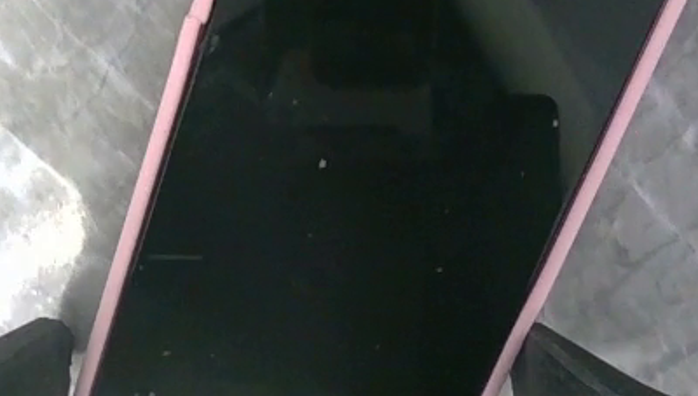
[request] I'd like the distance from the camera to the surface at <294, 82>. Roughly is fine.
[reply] 131 mm
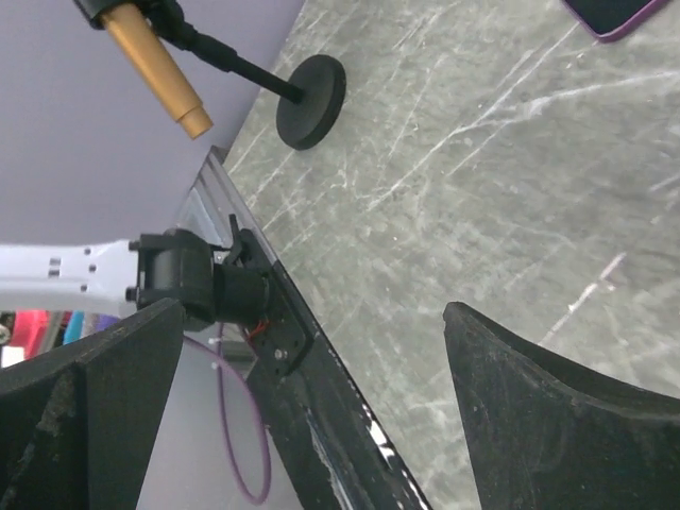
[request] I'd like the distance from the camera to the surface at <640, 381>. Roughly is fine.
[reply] 253 mm
